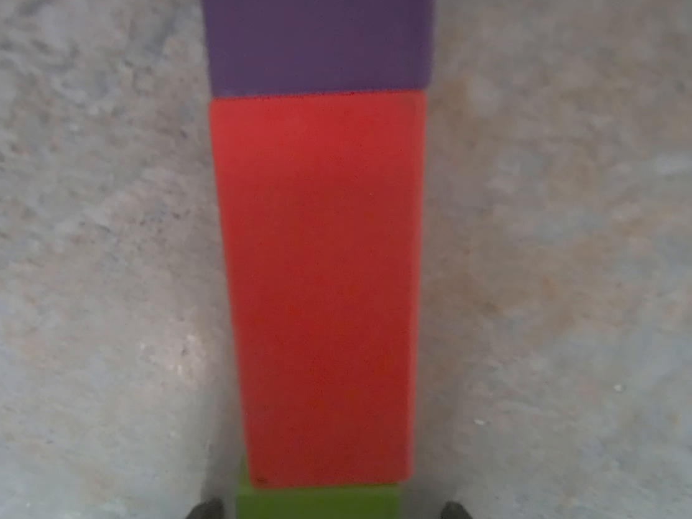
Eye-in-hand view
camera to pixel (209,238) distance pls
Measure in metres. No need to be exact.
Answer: 0.08
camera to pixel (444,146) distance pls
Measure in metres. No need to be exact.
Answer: 0.07
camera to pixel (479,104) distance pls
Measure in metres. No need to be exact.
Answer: 0.07
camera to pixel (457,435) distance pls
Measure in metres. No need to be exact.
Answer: 0.09
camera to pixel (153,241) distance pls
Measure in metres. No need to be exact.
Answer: 0.08
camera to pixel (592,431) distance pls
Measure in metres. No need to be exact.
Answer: 0.09
